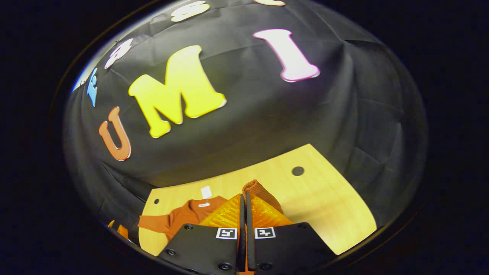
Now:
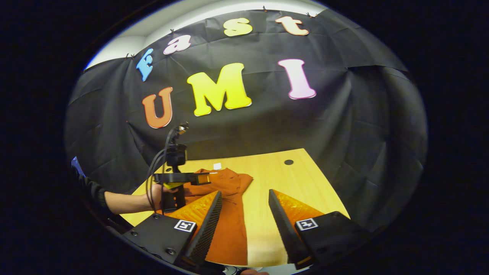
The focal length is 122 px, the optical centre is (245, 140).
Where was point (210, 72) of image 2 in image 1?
[154, 71]
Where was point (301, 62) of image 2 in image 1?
[288, 31]
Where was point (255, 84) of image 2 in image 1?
[224, 70]
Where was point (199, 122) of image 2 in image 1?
[163, 144]
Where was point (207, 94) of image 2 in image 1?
[157, 105]
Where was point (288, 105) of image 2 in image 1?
[283, 92]
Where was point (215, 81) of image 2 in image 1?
[163, 82]
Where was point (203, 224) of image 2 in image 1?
on the gripper
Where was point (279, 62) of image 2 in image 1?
[255, 34]
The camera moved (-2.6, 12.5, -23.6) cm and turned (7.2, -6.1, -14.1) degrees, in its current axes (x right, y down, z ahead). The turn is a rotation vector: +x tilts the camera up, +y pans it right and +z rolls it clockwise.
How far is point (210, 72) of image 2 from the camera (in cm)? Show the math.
Match in image 1: (154, 71)
Lens distortion: too large to triangulate
Depth ≈ 59.4 cm
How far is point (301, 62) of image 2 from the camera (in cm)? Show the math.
Match in image 1: (288, 31)
Lens distortion: too large to triangulate
Depth ≈ 53.7 cm
